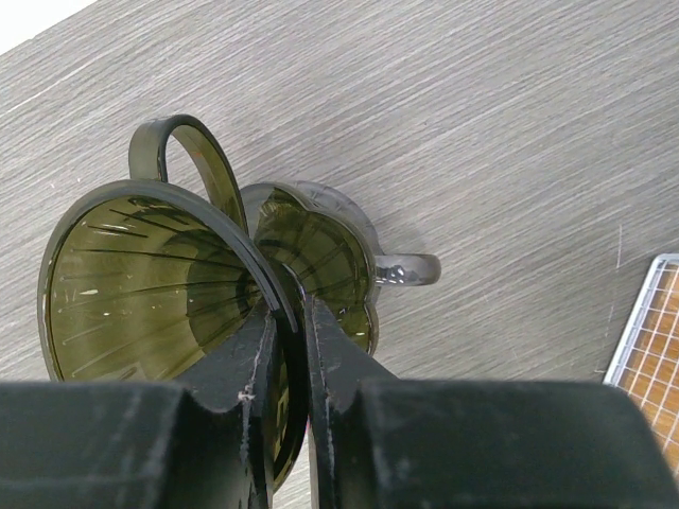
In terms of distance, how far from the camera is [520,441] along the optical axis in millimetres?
33

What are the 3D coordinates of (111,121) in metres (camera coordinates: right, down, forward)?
(-0.165, -0.097, 0.319)

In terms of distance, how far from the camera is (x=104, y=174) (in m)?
0.32

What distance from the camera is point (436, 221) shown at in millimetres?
314

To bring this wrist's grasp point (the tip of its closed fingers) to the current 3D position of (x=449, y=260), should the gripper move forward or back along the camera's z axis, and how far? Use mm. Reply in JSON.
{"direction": "forward", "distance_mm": 165}

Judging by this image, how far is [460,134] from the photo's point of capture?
1.030 ft

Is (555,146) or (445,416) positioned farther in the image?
(555,146)

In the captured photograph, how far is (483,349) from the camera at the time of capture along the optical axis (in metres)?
0.31

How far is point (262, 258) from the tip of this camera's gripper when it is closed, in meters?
0.04

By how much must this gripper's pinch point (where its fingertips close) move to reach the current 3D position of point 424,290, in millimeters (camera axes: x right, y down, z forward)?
(72, 6, 164)

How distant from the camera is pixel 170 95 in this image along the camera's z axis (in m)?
0.32

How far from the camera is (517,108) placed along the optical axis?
1.028 feet

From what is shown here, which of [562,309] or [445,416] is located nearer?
[445,416]

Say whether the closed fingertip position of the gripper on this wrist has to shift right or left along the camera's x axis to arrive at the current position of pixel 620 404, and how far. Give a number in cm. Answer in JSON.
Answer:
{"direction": "right", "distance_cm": 3.7}

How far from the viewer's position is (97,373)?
0.16 m

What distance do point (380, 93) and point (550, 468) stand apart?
309 mm

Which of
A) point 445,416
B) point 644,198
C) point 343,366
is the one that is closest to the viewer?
point 445,416

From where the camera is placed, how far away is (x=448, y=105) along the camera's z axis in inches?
12.37

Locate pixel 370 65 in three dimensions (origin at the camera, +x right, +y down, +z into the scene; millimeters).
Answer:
(21, -129, 315)

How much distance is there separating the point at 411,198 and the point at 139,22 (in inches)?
9.13

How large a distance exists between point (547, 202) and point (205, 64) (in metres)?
0.25

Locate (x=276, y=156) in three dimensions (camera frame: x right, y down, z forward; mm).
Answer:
(-44, -68, 316)

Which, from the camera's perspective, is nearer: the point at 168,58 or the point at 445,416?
the point at 445,416

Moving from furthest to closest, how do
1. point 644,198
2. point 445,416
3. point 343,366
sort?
1. point 644,198
2. point 343,366
3. point 445,416

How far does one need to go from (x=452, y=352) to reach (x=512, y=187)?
0.12 metres

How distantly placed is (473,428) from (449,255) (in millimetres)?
288

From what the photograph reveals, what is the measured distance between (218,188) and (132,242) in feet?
0.12
